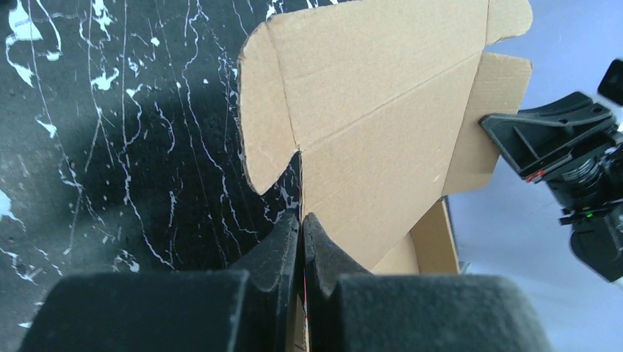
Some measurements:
the spot at (561,247) vs the spot at (363,246) farther - the spot at (561,247)
measured depth of the spot at (394,112) - 203 mm
the spot at (417,268) vs the spot at (473,257) farther - the spot at (473,257)
Euclidean the spot at (363,246)–the spot at (417,268) - 259 mm
depth reading for the spot at (200,160) - 268 mm
the spot at (286,264) depth value - 84 mm
the spot at (561,247) ↔ the spot at (286,264) distance - 783 mm
